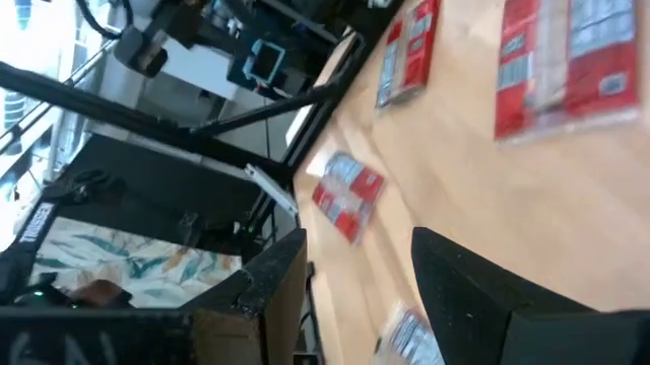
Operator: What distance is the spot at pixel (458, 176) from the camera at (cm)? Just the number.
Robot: 34.1
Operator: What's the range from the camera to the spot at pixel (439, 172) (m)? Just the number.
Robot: 0.367
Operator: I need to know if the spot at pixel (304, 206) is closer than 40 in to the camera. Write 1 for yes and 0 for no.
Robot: 1
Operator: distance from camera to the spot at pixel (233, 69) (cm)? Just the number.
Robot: 253.6
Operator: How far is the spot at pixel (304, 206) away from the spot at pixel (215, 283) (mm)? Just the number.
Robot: 2121
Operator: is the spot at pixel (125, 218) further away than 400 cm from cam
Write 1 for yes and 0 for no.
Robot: 0
